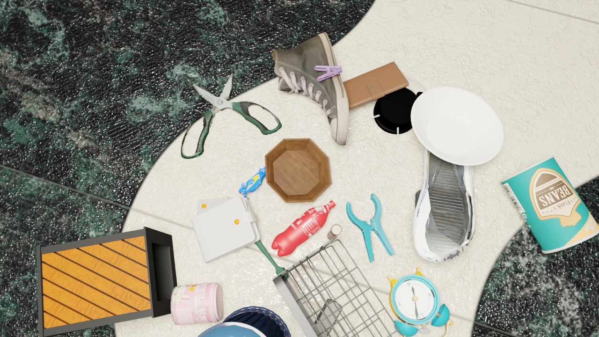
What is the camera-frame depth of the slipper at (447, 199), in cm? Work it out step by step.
Opposite edges: (446, 161), (438, 262)
True span across the line of sight ≈ 18.6 cm
Span in pixels = √((446 - 438)² + (262 - 161)²) = 101 px
Focal length ≈ 430 px
Depth = focal length × true span / span in pixels = 430 × 18.6 / 101 = 79.2 cm
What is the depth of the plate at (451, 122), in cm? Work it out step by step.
Opposite edges: (411, 126), (502, 126)
True span across the line of sight ≈ 17.0 cm
Span in pixels = 502 - 411 = 91 px
Depth = focal length × true span / span in pixels = 430 × 17.0 / 91 = 80.3 cm
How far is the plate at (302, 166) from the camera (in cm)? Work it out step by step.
Opposite edges: (266, 170), (330, 170)
True span across the line of sight ≈ 12.1 cm
Span in pixels = 330 - 266 = 64 px
Depth = focal length × true span / span in pixels = 430 × 12.1 / 64 = 81.3 cm
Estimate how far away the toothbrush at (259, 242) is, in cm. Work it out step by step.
Opposite edges: (243, 201), (282, 271)
True span across the line of sight ≈ 14.9 cm
Span in pixels = √((282 - 243)² + (271 - 201)²) = 80 px
Depth = focal length × true span / span in pixels = 430 × 14.9 / 80 = 80.1 cm
